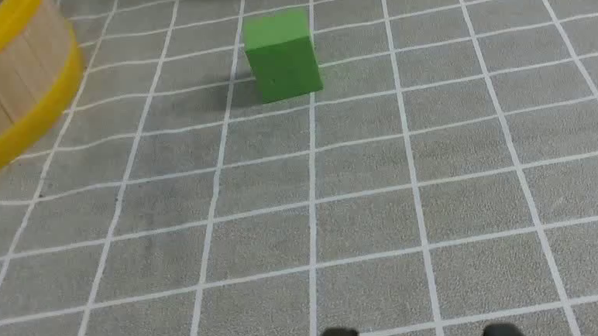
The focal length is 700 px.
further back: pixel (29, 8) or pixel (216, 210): pixel (29, 8)
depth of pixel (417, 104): 14.5 in
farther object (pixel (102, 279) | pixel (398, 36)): pixel (398, 36)
